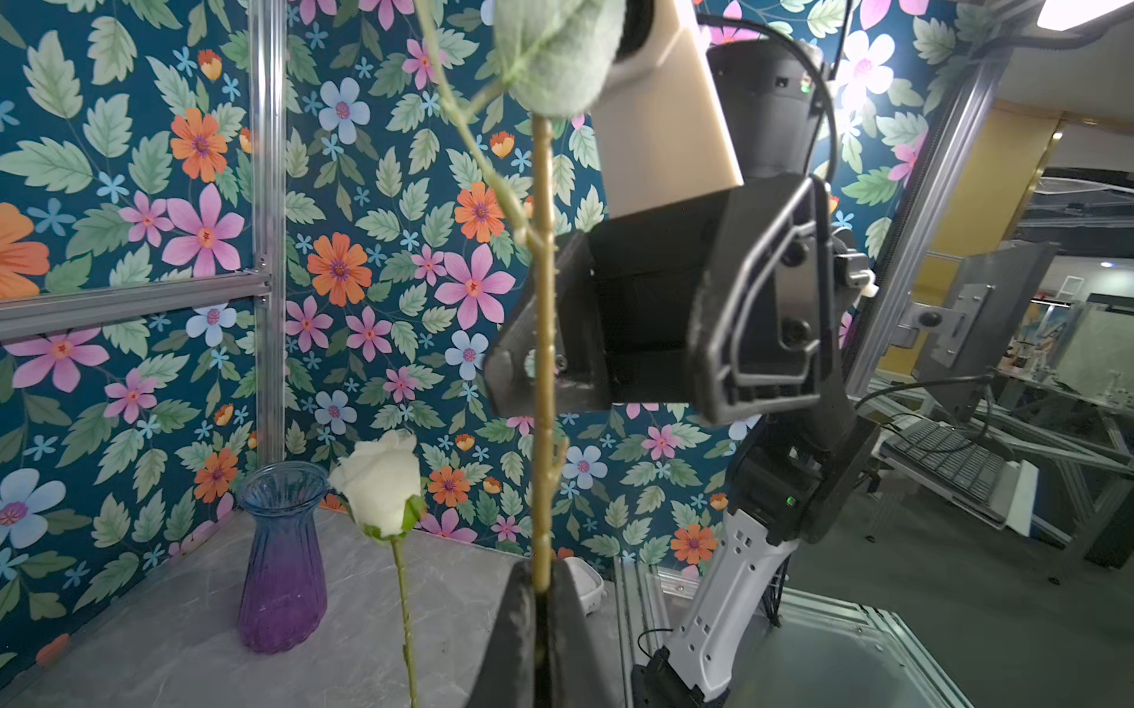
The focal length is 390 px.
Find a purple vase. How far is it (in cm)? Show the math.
Location: (281, 492)
Endpoints: (282, 651), (283, 462)
Apparent size = sqrt((283 - 282)^2 + (651 - 462)^2) = 189 px
Physical size: about 24.3 cm
Distance from the camera = focal length * physical size / apparent size = 390 * 24.3 / 189 = 50.1 cm
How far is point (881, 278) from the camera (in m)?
0.621
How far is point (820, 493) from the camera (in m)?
0.372
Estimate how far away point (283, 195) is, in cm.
69.6
